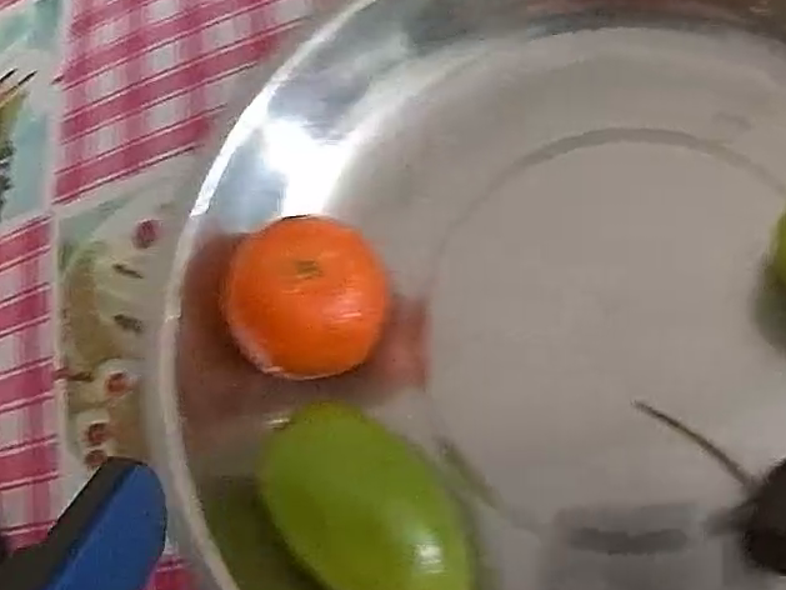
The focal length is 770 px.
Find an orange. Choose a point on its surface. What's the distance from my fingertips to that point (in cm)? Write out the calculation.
Where the fingertips would meet: at (489, 456), depth ~ 12.9 cm
Orange: at (303, 285), depth ~ 17.3 cm
Ahead = object depth - fingertip depth = 17.3 - 12.9 = 4.4 cm
Right of the fingertips ~ -4.3 cm
Down from the fingertips ~ -2.7 cm
Total distance = sqrt(ahead**2 + right**2 + down**2) = sqrt(4.4**2 + (-4.3)**2 + (-2.7)**2) = 6.7 cm
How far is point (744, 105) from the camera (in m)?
0.209
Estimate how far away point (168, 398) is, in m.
0.169
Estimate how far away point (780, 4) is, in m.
0.203
